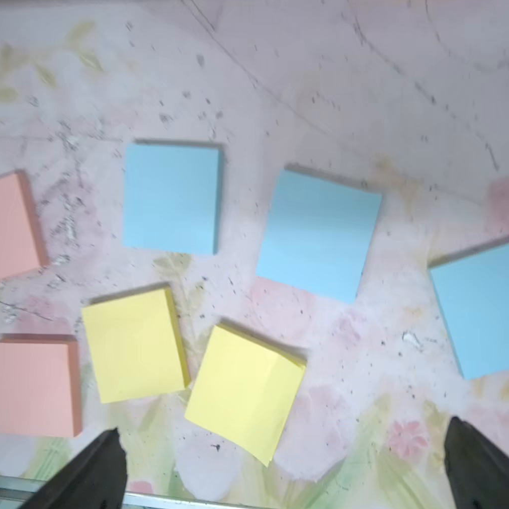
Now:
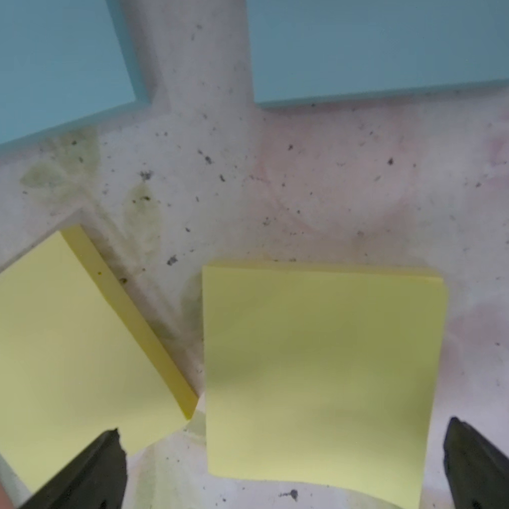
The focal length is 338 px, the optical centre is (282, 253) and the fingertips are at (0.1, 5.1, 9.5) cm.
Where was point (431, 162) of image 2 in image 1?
[317, 318]
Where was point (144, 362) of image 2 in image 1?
[175, 355]
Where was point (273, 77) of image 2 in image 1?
[264, 266]
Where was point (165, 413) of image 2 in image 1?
[175, 381]
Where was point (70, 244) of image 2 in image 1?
[165, 295]
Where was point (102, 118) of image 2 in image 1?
[196, 253]
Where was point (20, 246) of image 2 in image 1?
[141, 284]
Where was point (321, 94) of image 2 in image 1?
[278, 281]
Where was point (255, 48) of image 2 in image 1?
[260, 256]
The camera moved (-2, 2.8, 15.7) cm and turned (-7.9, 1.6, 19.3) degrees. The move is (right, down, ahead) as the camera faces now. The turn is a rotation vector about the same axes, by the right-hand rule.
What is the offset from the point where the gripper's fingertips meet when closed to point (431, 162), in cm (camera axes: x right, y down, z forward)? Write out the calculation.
In image 1: (317, 318)
Lens distortion: small
With the camera's turn undone = (317, 318) rotated by (7.9, -1.6, -19.3) degrees = (319, 258)
Shift in x = 319 - 431 = -112 px
Pixels from centre = 319 - 282 = 37 px
Depth = (focal length * move right - pixels from centre * move ahead) / shift = (338 * (-2) - 37 * 15.7) / (-112) = (-676 - 580.9) / (-112) = -1256.9 / (-112) = 11.2 cm
Right of the camera: about 4.9 cm
Down from the camera: about -2.8 cm
Offset = (right, down, depth) - fingertips = (4.9, -2.8, 11.2) - (0.1, 5.1, 9.5) = (4.8, -7.9, 1.7) cm
Between the fingers? no
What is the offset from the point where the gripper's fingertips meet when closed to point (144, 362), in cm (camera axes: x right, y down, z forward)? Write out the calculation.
In image 1: (175, 355)
Lens distortion: small, but non-square pixels can throw off triangulation
Depth: about 12.0 cm
Right of the camera: about -4.9 cm
Down from the camera: about 3.6 cm
Offset = (right, down, depth) - fingertips = (-4.9, 3.6, 12.0) - (0.1, 5.1, 9.5) = (-5.0, -1.5, 2.5) cm
Between the fingers? no
